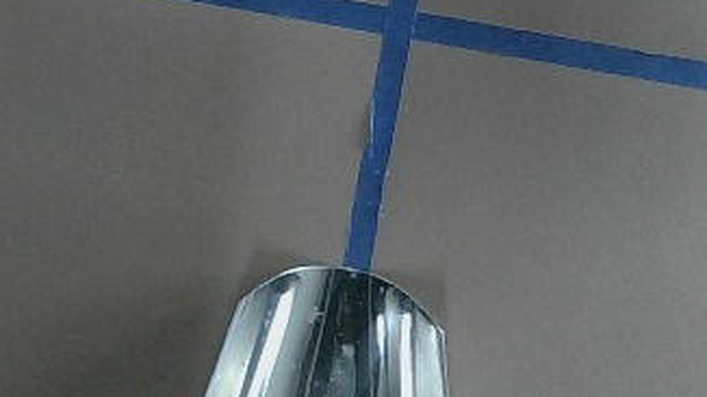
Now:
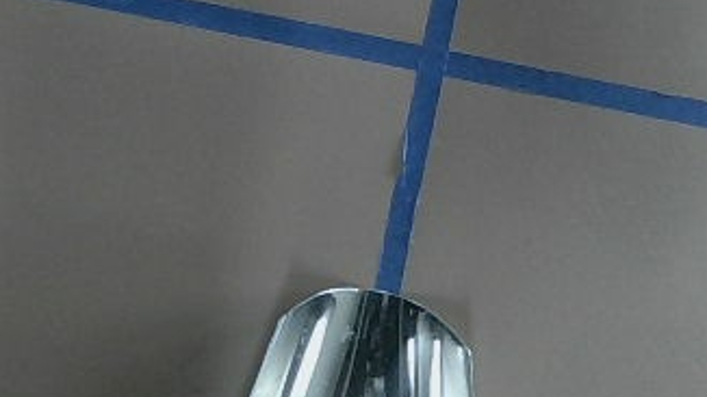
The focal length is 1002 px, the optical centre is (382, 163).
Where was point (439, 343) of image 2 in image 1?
[409, 322]
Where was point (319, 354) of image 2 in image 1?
[284, 336]
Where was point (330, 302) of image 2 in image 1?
[294, 281]
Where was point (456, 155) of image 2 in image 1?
[426, 122]
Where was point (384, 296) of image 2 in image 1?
[352, 273]
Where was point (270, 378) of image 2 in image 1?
[232, 362]
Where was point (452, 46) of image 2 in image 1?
[419, 7]
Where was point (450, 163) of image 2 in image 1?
[419, 132]
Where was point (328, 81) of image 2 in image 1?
[288, 47]
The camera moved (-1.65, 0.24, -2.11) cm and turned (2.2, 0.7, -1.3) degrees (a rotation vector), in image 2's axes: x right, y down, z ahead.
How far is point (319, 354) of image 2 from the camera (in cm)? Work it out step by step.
Match in image 1: (284, 336)
Lens distortion: small
Corrected for the turn = (284, 336) rotated by (-2.2, -0.7, 1.3) degrees = (266, 374)
Parallax in x = 266 - 319 = -53 px
Pixels from centre = 266 - 382 = -116 px
Depth = (focal length * move right - pixels from centre * move ahead) / parallax = (1002 * (-1.65) - (-116) * (-2.11)) / (-53) = (-1653.3 - 244.76) / (-53) = -1898.06 / (-53) = 35.8 cm
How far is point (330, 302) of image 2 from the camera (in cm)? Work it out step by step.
Match in image 1: (294, 281)
Lens distortion: small
Corrected for the turn = (294, 281) rotated by (-2.2, -0.7, 1.3) degrees = (278, 318)
Parallax in x = 278 - 330 = -52 px
Pixels from centre = 278 - 382 = -104 px
Depth = (focal length * move right - pixels from centre * move ahead) / parallax = (1002 * (-1.65) - (-104) * (-2.11)) / (-52) = (-1653.3 - 219.44) / (-52) = -1872.74 / (-52) = 36.0 cm
